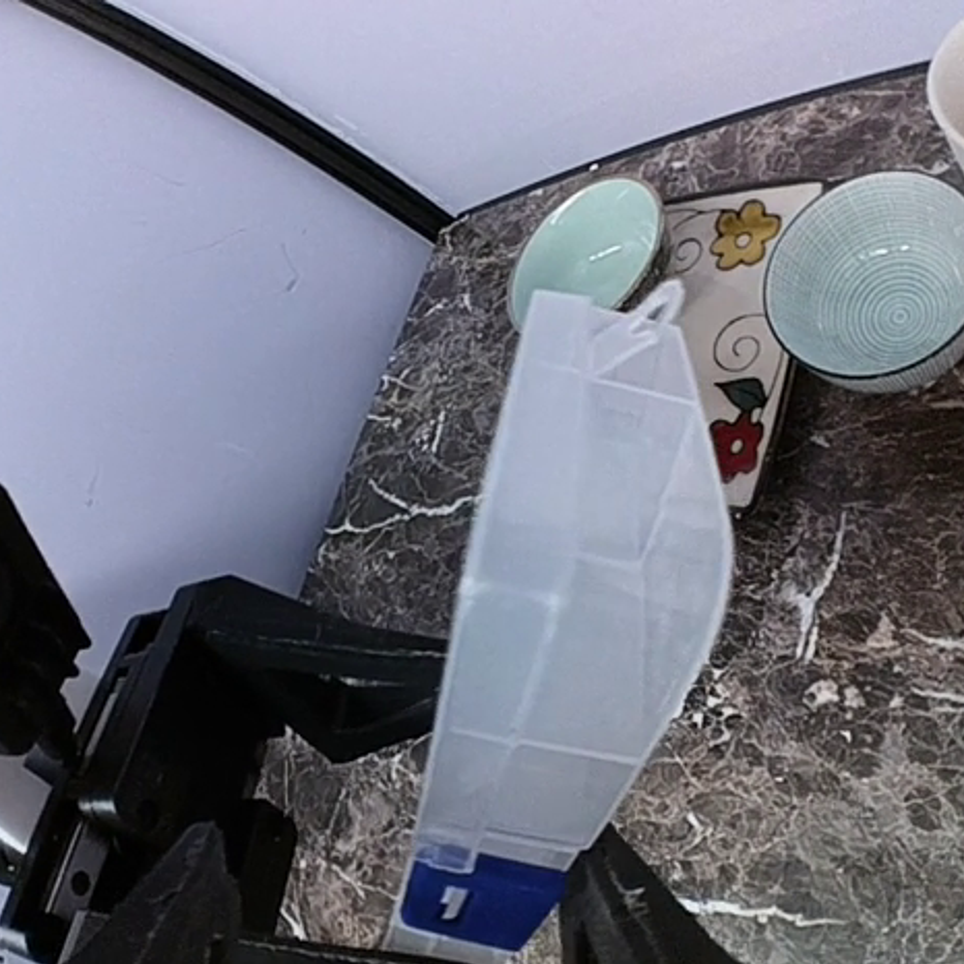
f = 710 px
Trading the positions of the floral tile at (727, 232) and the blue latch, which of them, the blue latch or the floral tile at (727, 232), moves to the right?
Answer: the blue latch
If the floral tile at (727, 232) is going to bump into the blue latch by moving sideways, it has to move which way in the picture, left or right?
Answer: left
